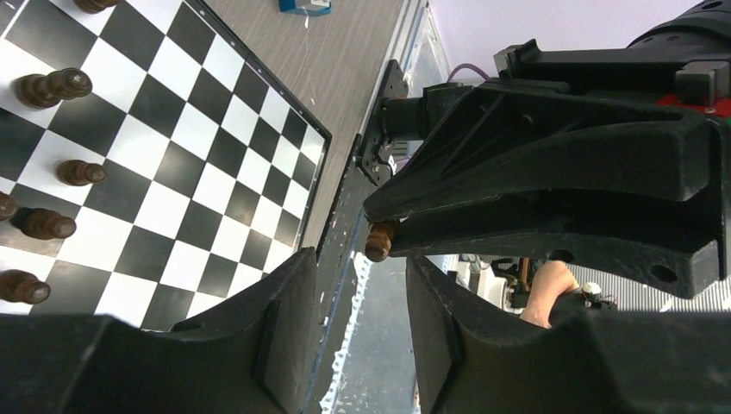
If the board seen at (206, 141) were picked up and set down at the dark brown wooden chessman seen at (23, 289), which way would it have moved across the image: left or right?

left

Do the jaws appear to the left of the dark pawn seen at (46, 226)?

no

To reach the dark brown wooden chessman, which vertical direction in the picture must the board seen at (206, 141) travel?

down

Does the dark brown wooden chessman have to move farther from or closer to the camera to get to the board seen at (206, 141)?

farther

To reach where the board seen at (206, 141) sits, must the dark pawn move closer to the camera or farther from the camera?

farther

